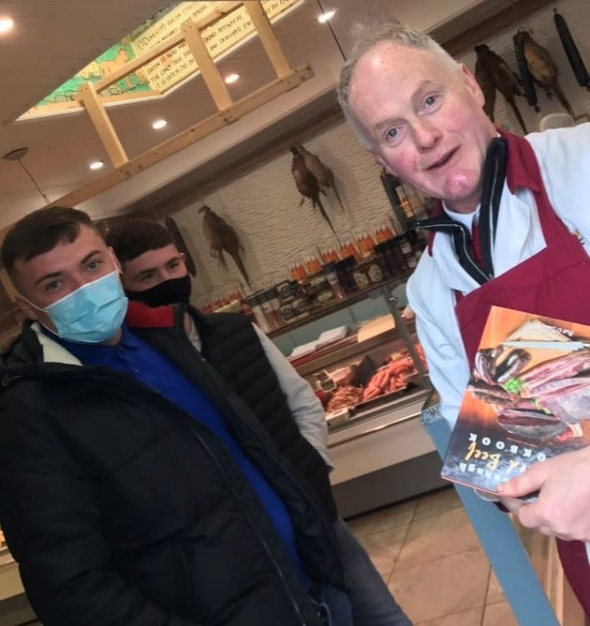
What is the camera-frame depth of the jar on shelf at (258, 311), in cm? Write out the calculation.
Edge pixels: (249, 295), (269, 332)
Physical span across the view ≈ 32.1 cm
Apparent span = √((269 - 249)² + (332 - 295)²) = 42 px
Focal length ≈ 670 px
Depth = focal length · physical span / apparent span = 670 · 32.1 / 42 = 512.1 cm
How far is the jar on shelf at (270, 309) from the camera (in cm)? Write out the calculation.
Edge pixels: (269, 288), (274, 331)
Physical span across the view ≈ 32.5 cm
Apparent span = √((274 - 269)² + (331 - 288)²) = 43 px
Depth = focal length · physical span / apparent span = 670 · 32.5 / 43 = 506.4 cm
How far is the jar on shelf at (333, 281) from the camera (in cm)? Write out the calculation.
Edge pixels: (327, 264), (342, 300)
Physical span across the view ≈ 28.3 cm
Apparent span = √((342 - 327)² + (300 - 264)²) = 39 px
Depth = focal length · physical span / apparent span = 670 · 28.3 / 39 = 486.2 cm
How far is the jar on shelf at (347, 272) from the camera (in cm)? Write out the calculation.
Edge pixels: (344, 258), (352, 292)
Physical span across the view ≈ 25.1 cm
Apparent span = √((352 - 344)² + (292 - 258)²) = 35 px
Depth = focal length · physical span / apparent span = 670 · 25.1 / 35 = 480.5 cm
